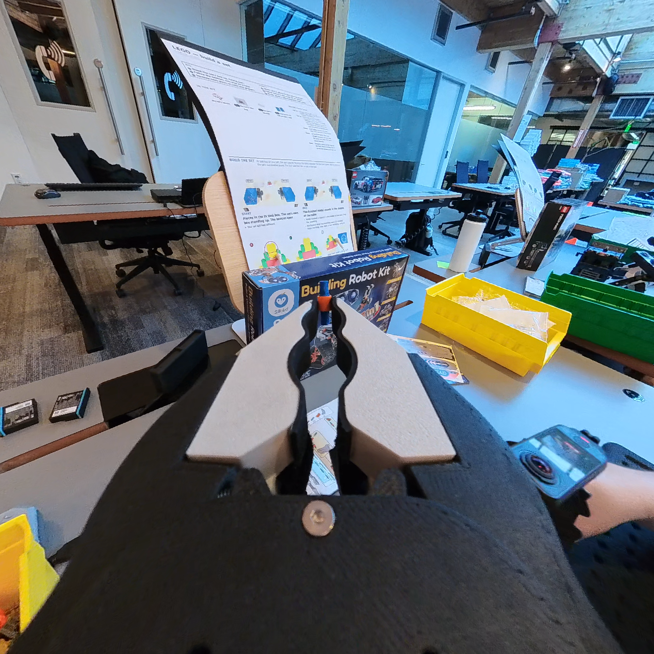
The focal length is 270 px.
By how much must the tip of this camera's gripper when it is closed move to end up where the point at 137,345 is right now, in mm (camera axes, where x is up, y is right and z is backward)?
(-125, -1109, -1457)

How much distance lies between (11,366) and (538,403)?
2245 millimetres

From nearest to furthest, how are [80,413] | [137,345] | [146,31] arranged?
1. [80,413]
2. [137,345]
3. [146,31]

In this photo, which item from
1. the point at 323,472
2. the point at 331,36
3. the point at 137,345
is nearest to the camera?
the point at 323,472

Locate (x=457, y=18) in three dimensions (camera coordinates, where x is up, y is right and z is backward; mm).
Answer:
(5377, 2277, -4783)

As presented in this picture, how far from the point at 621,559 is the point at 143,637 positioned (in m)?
0.52

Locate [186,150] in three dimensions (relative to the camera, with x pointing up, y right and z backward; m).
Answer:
(2.414, -1.921, -3.743)

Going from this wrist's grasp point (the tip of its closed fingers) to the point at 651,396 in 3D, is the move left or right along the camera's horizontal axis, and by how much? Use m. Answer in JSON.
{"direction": "right", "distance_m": 0.704}

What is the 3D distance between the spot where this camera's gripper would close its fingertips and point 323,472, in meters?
0.32

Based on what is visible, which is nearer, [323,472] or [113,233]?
[323,472]

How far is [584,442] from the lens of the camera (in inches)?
9.59

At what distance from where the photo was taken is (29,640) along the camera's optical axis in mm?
41

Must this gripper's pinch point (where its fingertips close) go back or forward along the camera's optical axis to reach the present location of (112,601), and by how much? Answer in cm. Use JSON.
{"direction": "back", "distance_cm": 11.2}

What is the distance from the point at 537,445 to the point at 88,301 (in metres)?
2.58

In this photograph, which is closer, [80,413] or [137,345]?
[80,413]

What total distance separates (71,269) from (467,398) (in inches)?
122.23

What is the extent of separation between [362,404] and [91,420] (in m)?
0.53

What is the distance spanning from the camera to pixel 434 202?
296.4 centimetres

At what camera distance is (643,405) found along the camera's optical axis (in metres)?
0.57

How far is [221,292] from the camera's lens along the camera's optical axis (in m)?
2.25

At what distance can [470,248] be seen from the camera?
101.1cm

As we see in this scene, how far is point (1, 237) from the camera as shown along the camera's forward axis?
2781 millimetres

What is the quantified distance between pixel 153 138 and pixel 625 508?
15.517 ft

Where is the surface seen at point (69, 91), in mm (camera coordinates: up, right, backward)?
(2479, -2709, -2892)

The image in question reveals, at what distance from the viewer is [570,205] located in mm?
1011

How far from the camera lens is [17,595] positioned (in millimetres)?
254

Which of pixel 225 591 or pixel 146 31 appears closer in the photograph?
pixel 225 591
